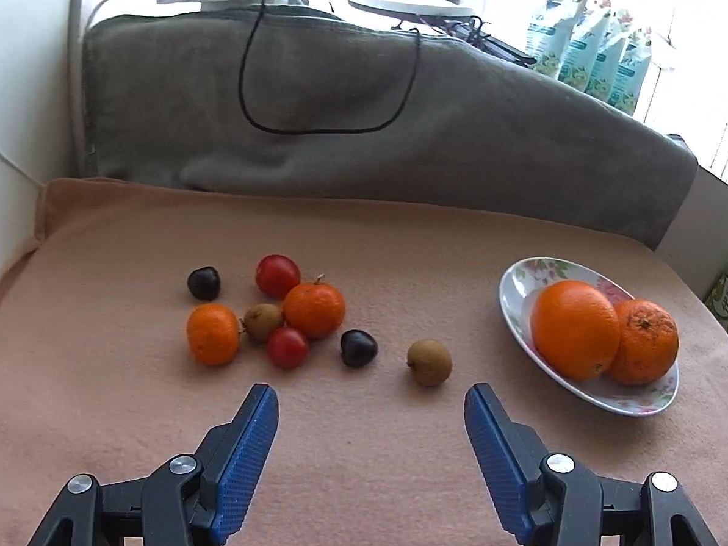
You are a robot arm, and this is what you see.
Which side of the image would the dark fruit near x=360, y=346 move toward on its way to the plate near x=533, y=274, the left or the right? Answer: right
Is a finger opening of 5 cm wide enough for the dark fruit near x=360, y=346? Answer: yes
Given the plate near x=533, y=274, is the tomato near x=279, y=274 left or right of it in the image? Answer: left
